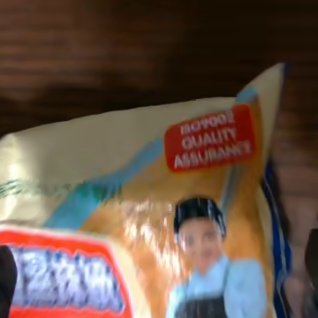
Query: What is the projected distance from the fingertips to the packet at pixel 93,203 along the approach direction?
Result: 11 mm more.
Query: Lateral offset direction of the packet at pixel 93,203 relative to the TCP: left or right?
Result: Left, I think.
